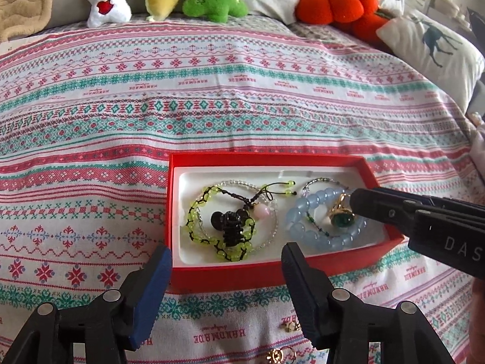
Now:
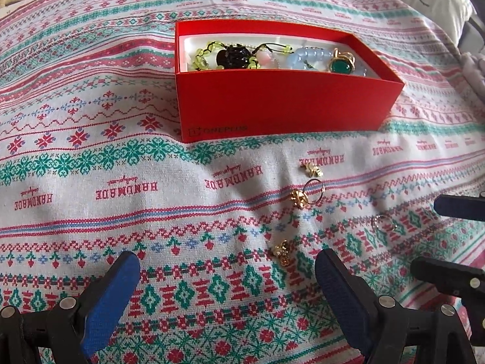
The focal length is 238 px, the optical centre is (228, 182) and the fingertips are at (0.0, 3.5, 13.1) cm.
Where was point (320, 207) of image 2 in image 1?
[292, 361]
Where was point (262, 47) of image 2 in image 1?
[262, 193]
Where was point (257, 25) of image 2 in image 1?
[260, 158]
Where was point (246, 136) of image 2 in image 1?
[235, 291]
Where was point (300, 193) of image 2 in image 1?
[276, 352]
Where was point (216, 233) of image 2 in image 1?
out of view
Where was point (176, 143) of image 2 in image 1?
[168, 297]
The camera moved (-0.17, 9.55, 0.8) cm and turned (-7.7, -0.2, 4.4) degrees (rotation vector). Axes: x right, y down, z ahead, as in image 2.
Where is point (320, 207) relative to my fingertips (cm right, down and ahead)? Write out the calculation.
In image 1: (292, 361)
Lens distortion: too large to triangulate
Depth ~ 14.7 cm
Right of the camera ~ 6.0 cm
Down from the camera ~ 1.6 cm
Offset = (right, down, depth) - fingertips = (6.0, 1.6, 14.7) - (0.0, 3.5, 13.1) = (6.0, -1.9, 1.6) cm
Is that point where the fingertips would close? no
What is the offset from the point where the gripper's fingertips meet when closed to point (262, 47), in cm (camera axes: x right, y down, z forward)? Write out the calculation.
In image 1: (262, 193)
Lens distortion: too large to triangulate
Depth ~ 17.5 cm
Right of the camera ~ 2.8 cm
Down from the camera ~ -11.3 cm
Offset = (right, down, depth) - fingertips = (2.8, -11.3, 17.5) - (0.0, 3.5, 13.1) = (2.8, -14.8, 4.4) cm
Is that point where the fingertips would close? no
